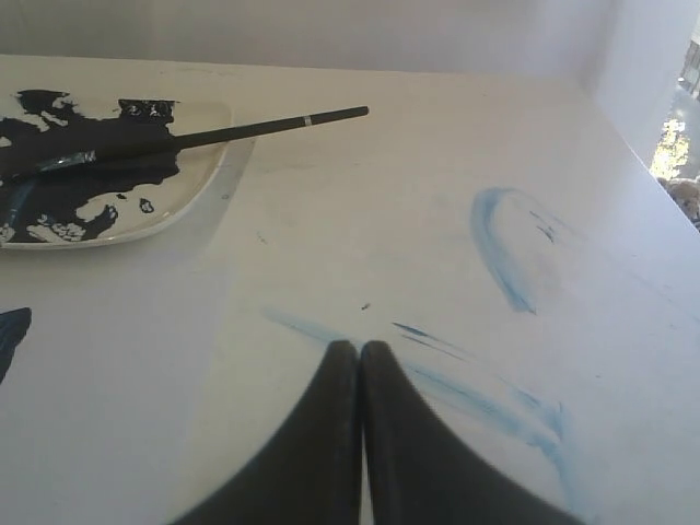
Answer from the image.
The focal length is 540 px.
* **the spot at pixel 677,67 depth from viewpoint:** 722 mm
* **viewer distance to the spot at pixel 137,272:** 366 mm
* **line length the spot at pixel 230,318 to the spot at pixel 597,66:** 630 mm
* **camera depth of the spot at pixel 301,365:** 306 mm
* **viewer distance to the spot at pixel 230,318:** 334 mm
